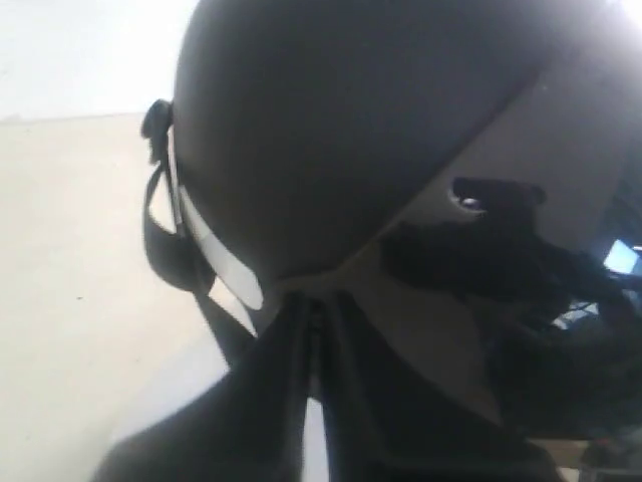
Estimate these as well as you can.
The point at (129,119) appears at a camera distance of 0.709 m.
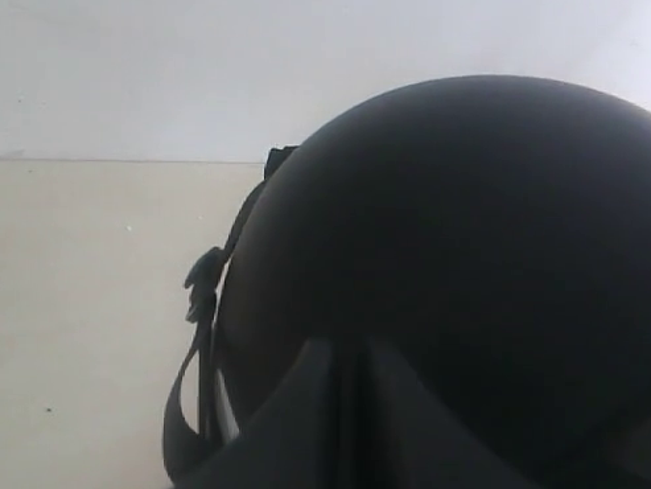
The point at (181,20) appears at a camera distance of 0.608 m.
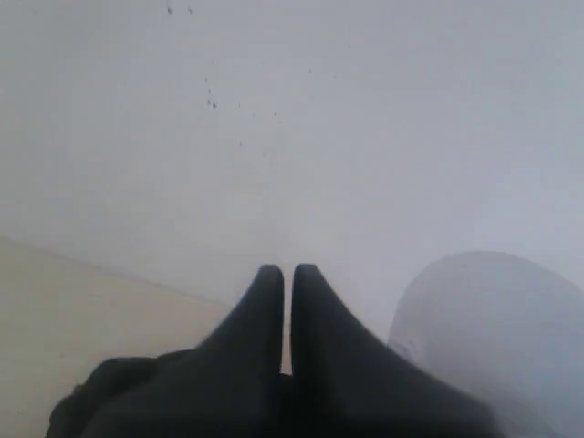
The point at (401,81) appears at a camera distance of 0.673 m.
